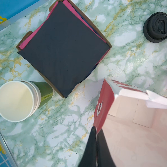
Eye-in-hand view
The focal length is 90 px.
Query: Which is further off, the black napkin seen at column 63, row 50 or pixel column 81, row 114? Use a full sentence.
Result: Measured from the camera, the farther of the black napkin seen at column 63, row 50 and pixel column 81, row 114 is pixel column 81, row 114.
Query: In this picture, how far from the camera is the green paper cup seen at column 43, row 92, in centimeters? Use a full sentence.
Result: The distance from the camera to the green paper cup seen at column 43, row 92 comes out to 27.7 centimetres.
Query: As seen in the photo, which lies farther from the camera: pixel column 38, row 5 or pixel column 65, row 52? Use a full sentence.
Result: Between pixel column 38, row 5 and pixel column 65, row 52, the greater distance from the camera belongs to pixel column 38, row 5.
